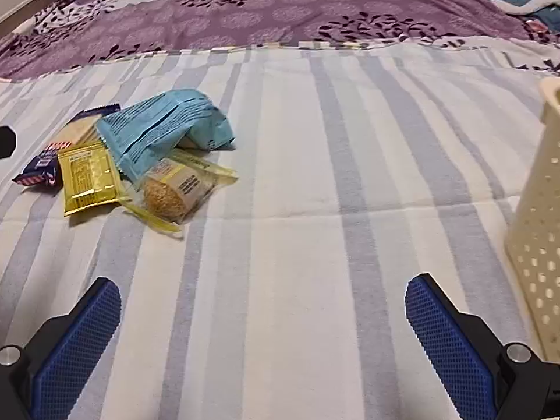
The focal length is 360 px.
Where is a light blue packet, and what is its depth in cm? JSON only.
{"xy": [140, 136], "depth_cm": 27.0}
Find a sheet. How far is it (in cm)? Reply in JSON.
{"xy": [265, 398], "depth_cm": 14.4}
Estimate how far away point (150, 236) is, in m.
0.226
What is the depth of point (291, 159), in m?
0.271
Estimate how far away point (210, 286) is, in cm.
19.5
